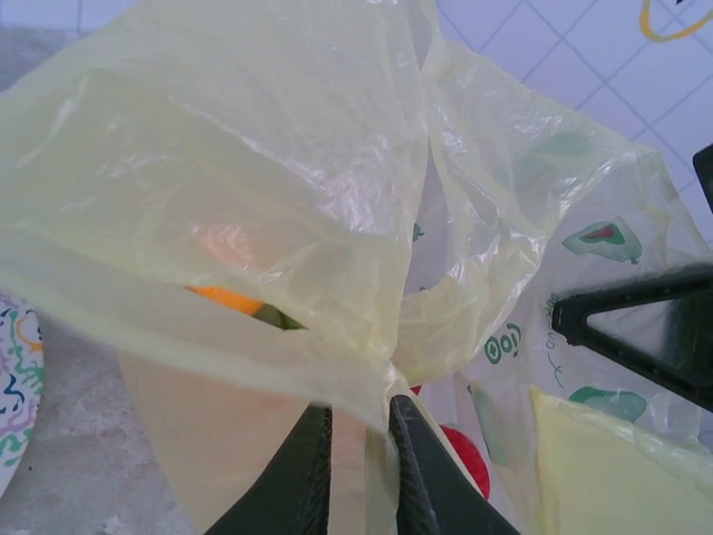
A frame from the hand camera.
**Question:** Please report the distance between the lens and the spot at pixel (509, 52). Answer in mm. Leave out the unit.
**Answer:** 551

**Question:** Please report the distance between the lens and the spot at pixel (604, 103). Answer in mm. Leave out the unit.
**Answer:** 504

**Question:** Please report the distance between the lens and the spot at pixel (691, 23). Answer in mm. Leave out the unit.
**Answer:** 438

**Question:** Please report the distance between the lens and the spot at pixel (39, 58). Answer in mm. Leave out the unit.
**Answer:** 350

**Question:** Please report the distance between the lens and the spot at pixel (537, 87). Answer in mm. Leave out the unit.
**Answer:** 544

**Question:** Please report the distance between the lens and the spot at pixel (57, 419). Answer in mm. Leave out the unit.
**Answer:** 233

